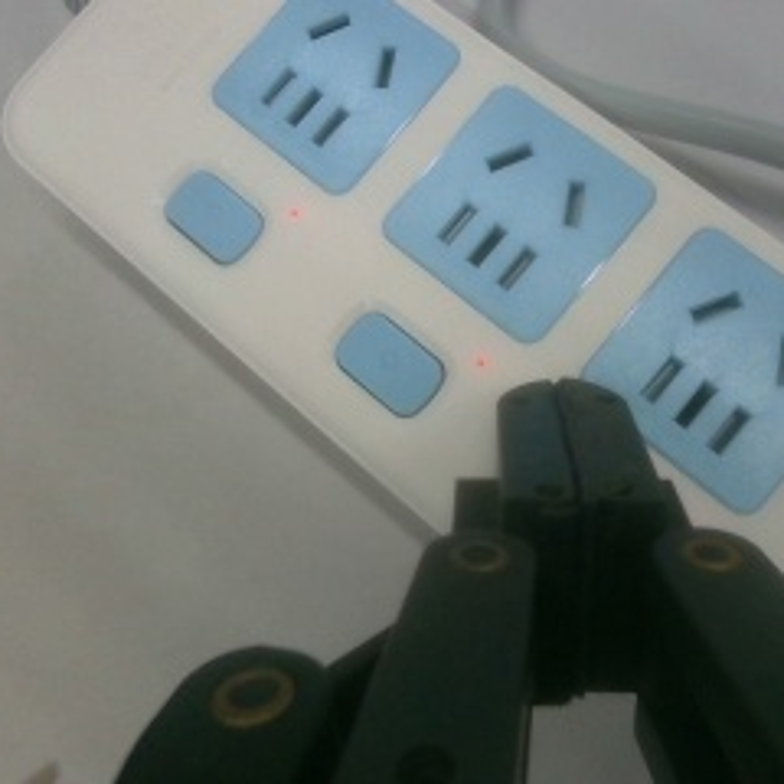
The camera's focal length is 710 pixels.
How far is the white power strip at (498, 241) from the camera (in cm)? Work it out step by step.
Physical size ~ 7.0 cm
Endpoints: (346, 453), (590, 113)
Apparent size = sqrt((590 - 346)**2 + (453 - 113)**2) = 418 px
Distance = focal length * physical size / apparent size = 710 * 7.0 / 418 = 11.9 cm
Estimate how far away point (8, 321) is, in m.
0.16
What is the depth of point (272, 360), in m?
0.12
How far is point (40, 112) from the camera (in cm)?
13.1
